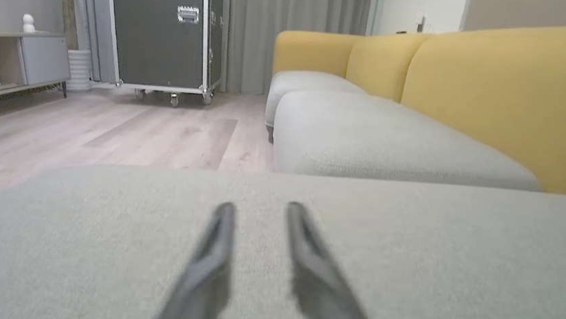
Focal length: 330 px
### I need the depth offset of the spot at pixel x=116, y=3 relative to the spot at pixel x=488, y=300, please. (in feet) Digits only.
6.9

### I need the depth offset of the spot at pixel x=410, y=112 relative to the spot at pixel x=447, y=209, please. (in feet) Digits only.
2.8

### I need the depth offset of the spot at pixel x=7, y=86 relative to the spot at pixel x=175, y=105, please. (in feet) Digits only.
-1.9

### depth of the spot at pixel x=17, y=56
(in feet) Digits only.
6.9

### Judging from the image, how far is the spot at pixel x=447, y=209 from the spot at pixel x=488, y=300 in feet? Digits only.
0.5

